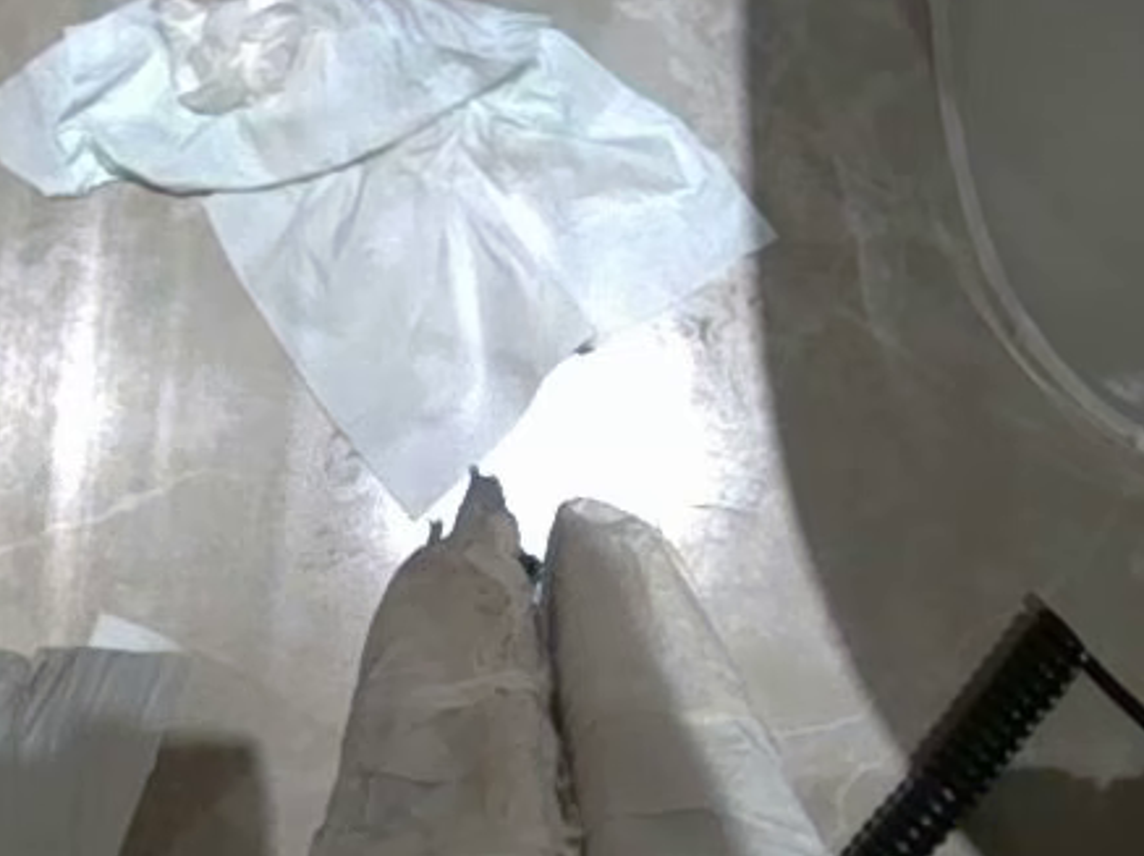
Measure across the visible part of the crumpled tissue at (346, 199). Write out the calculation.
Physical size ≈ 13.6 cm
Endpoints: (257, 305), (506, 11)
Size in the image = √((506 − 257)² + (305 − 11)²) = 385 px
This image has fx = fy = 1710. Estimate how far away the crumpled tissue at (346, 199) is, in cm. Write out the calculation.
Depth = focal length × physical size / size in the image = 1710 × 13.6 / 385 = 60.4 cm
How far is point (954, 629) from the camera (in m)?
0.595
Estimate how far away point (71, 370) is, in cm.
62.4
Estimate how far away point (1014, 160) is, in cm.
57.0
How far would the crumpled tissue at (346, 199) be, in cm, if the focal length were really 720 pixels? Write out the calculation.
Depth = focal length × physical size / size in the image = 720 × 13.6 / 385 = 25.4 cm
